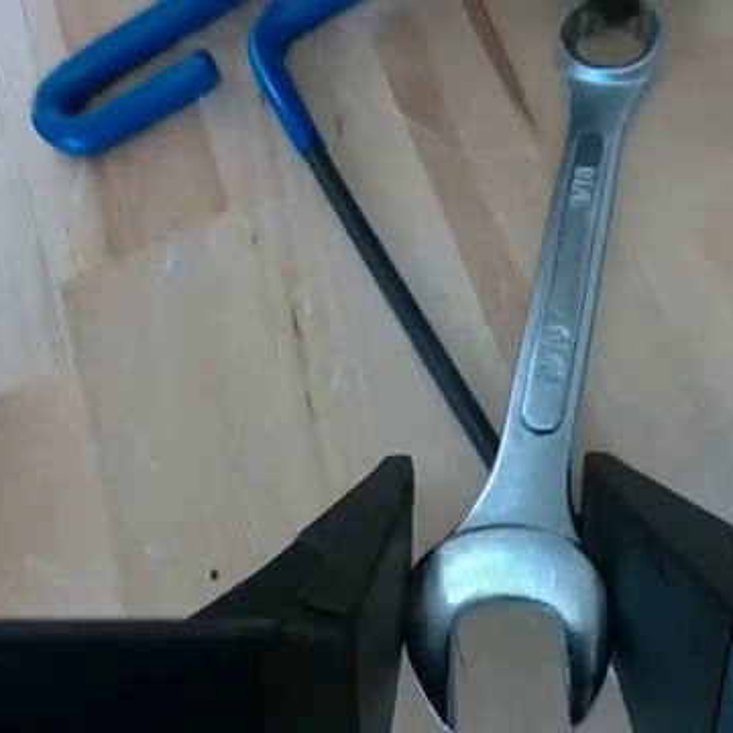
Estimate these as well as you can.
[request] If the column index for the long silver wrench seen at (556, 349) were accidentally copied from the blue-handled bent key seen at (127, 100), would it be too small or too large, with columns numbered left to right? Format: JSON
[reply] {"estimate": "too small"}
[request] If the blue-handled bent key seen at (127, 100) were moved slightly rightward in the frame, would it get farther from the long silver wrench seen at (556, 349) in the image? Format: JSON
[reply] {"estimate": "no"}
